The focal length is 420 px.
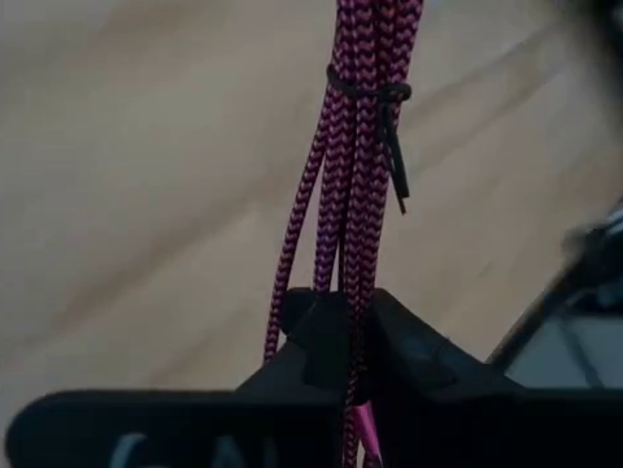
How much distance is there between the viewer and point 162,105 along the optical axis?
9.46 inches

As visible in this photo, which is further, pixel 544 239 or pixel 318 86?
pixel 544 239

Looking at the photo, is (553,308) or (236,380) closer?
(236,380)

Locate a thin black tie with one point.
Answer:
(383, 111)

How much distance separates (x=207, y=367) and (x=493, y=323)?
219 mm

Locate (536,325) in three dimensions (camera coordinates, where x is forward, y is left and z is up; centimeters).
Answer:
(34.4, -18.8, -7.6)

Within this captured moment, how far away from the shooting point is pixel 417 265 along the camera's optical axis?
0.299m

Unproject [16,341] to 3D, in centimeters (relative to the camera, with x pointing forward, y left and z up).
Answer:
(20.1, 14.1, -5.1)

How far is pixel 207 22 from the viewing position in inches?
10.08

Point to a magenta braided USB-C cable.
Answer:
[353,155]

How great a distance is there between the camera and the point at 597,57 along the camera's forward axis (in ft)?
1.387

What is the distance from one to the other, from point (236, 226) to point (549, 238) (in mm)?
275

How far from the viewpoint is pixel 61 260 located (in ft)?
0.695

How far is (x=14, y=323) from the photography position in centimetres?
20.1

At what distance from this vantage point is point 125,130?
23.1 centimetres

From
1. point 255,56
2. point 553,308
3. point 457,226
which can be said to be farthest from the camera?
point 553,308

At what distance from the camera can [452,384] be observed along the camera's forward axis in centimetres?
6.0

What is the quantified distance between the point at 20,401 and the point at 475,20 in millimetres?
410
